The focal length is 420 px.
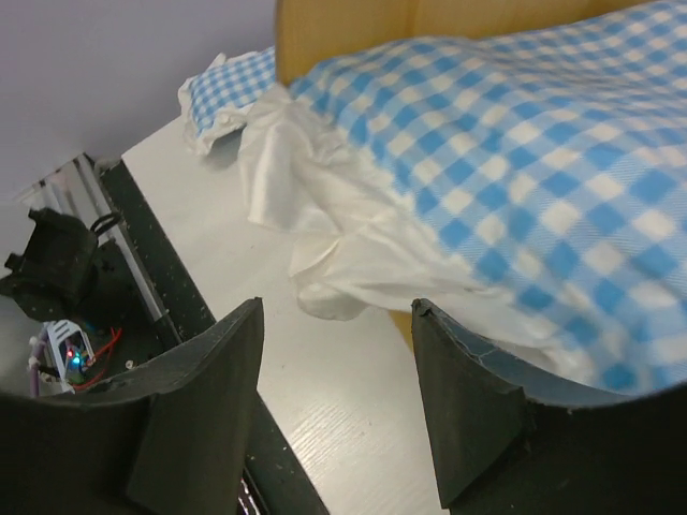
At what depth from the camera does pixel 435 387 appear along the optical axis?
0.373 feet

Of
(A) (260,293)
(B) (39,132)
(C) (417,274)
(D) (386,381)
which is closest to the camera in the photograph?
(C) (417,274)

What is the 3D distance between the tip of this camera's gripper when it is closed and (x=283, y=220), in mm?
50

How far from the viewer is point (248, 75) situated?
537 mm

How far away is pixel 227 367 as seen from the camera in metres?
0.098

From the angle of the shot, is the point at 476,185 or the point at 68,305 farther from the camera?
the point at 68,305

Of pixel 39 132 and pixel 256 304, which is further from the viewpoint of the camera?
pixel 39 132

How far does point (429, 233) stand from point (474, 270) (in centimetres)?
2.3

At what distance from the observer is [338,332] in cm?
40.8

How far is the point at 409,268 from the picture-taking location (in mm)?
168

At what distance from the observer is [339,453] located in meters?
0.356

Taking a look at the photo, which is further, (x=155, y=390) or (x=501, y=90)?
(x=501, y=90)

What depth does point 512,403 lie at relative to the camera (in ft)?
0.209

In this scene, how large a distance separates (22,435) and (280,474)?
1.184 ft

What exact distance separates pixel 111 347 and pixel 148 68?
424mm

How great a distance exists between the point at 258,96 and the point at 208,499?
1.683 feet

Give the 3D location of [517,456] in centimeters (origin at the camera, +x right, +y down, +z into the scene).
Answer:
(2.6, 2.9, 6.1)

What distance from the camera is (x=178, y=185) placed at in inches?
21.97

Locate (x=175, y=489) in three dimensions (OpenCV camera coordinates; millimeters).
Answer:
(-29, 40, 71)

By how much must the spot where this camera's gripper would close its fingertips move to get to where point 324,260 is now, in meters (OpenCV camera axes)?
(-0.006, -0.016, 0.032)

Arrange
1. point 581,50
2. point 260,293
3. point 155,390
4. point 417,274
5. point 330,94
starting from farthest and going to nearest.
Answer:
point 260,293, point 581,50, point 330,94, point 417,274, point 155,390

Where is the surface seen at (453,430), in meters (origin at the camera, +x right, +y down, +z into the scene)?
(0.025, 0.040, 0.096)

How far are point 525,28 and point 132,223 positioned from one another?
491 millimetres

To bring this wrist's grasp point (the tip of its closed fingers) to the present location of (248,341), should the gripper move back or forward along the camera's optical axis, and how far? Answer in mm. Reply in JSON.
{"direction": "back", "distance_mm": 29}

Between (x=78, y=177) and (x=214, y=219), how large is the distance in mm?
268

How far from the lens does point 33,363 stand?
46.4 centimetres

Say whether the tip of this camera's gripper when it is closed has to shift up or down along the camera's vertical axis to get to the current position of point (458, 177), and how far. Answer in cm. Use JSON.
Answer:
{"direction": "up", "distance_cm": 5.0}
